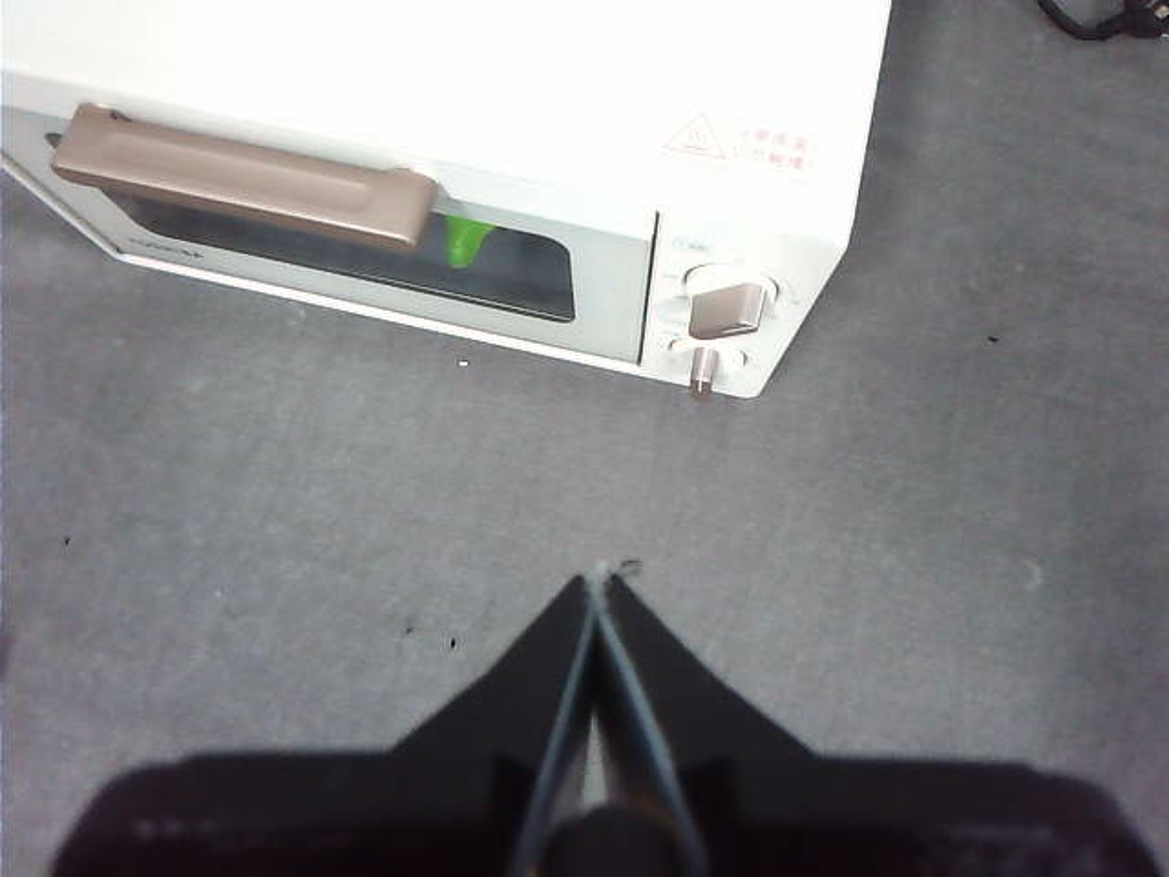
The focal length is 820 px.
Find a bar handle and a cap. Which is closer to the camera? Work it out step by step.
Bar handle: at (247, 178), depth ≈ 28.6 cm
Cap: at (468, 242), depth ≈ 35.6 cm
Depths: 28.6 < 35.6
Answer: bar handle
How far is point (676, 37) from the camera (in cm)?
28.2
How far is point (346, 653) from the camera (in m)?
0.43
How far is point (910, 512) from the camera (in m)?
0.45
